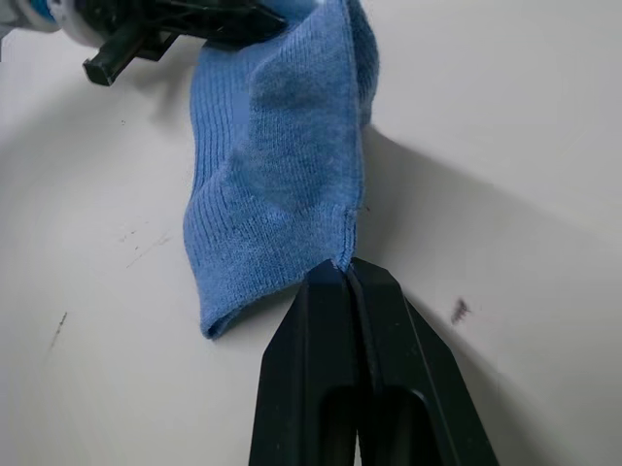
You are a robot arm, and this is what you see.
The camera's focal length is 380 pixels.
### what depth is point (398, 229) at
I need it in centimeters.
11.4 centimeters

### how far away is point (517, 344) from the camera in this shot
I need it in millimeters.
89 millimeters

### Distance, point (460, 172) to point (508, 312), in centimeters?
4.6 centimeters

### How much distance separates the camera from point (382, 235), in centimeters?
11.4 centimeters

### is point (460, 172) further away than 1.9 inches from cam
Yes

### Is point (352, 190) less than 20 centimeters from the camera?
Yes

